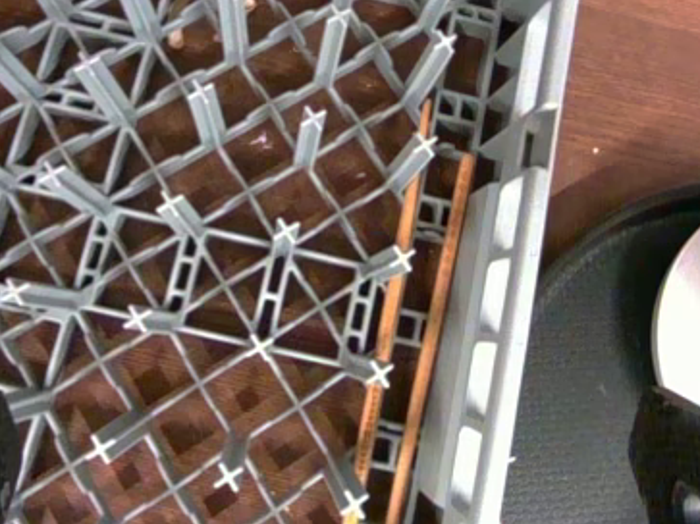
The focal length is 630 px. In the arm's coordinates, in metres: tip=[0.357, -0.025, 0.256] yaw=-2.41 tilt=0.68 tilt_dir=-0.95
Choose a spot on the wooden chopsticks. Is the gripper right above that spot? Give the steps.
Wooden chopsticks: pixel (434, 326)
Going straight down, the gripper lands at: (285, 366)
Gap right in the picture ≈ 0.082 m
Gap up in the picture ≈ 0.022 m
Picture right, in the arm's axes = (cos(yaw), sin(yaw)) = (cos(-2.41), sin(-2.41)) = (-0.744, -0.668)
Picture up, in the arm's axes = (-sin(yaw), cos(yaw)) = (0.668, -0.744)
Move = gap right × picture right + gap up × picture up = 0.082 × (-0.744, -0.668) + 0.022 × (0.668, -0.744) = (-0.046, -0.071) m
New position = tip + move = (0.357, -0.025) + (-0.046, -0.071) = (0.311, -0.096) m
Length of the move = √((-0.046)² + (-0.071)²) = 0.085 m
Lined up (within 0.02 m)? 0.085 ≥ 0.02, so no
